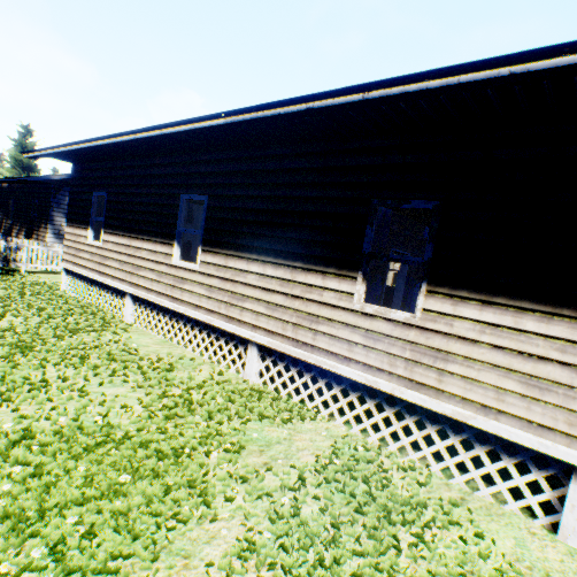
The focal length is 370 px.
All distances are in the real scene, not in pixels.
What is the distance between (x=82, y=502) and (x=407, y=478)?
348 centimetres

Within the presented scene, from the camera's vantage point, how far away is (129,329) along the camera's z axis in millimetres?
9556

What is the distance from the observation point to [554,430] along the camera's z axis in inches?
145

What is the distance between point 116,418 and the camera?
4909 millimetres

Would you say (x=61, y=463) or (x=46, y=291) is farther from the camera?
(x=46, y=291)

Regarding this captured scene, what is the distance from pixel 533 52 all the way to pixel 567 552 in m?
4.61

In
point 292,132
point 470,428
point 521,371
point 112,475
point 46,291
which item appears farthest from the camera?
point 46,291

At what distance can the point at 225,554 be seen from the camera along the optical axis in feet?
9.60

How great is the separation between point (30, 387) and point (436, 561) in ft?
17.9

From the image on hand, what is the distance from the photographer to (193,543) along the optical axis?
3.04 metres

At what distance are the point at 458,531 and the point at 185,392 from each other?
13.5ft

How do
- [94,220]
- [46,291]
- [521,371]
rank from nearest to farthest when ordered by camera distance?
[521,371]
[94,220]
[46,291]

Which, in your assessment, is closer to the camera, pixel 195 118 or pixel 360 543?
pixel 360 543

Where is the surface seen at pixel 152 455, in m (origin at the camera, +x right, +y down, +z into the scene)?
(-1.51, 1.87, 4.14)

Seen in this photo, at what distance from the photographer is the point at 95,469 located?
372 centimetres

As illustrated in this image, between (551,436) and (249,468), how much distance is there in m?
3.26

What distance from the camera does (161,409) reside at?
5.27 metres

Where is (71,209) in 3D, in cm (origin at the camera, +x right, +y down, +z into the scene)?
(-738, -268, 1312)

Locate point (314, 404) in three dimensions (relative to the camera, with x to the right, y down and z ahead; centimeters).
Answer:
(43, 188, 591)

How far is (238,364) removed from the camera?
23.6ft

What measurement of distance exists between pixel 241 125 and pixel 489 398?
5.00 metres

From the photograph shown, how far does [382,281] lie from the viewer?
9851 millimetres

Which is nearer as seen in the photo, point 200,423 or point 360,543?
point 360,543
